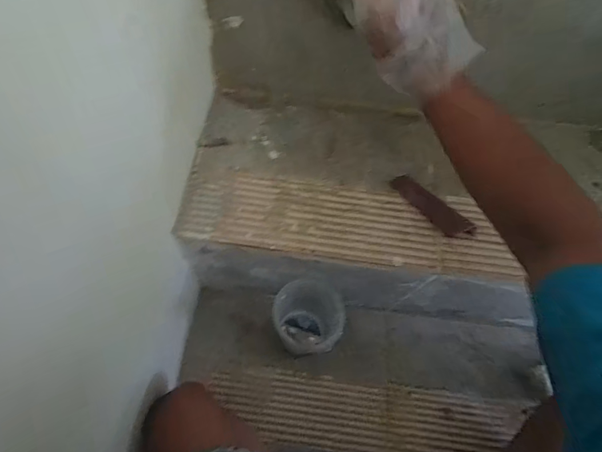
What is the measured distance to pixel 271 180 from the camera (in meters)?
0.48

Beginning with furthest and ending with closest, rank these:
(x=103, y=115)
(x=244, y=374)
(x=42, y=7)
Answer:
(x=244, y=374)
(x=103, y=115)
(x=42, y=7)

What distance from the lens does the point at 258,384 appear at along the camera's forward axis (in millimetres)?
583

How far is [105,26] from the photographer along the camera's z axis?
0.42m

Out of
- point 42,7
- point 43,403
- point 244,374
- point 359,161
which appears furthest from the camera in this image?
point 244,374

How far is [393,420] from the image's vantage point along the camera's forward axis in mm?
572

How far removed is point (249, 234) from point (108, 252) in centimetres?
16.5

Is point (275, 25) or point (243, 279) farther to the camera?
point (243, 279)

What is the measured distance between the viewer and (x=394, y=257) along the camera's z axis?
0.45 m

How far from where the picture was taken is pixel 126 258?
1.437 feet

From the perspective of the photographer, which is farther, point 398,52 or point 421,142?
point 421,142

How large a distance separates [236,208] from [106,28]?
10.13 inches

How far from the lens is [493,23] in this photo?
17.03 inches

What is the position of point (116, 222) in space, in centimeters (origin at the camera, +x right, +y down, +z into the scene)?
(-22.2, -0.4, 43.3)

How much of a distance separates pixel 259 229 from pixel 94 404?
0.26m

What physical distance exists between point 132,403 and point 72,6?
17.46 inches

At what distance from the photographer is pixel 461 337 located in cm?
64.3

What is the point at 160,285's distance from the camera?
472 mm

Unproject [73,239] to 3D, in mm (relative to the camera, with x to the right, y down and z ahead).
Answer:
(-243, 14, 382)

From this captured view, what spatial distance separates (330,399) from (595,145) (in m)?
0.54

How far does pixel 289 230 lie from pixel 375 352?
11.56 inches

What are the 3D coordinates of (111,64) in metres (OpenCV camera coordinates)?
(-0.226, -0.192, 0.430)

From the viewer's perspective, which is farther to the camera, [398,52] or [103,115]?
[103,115]
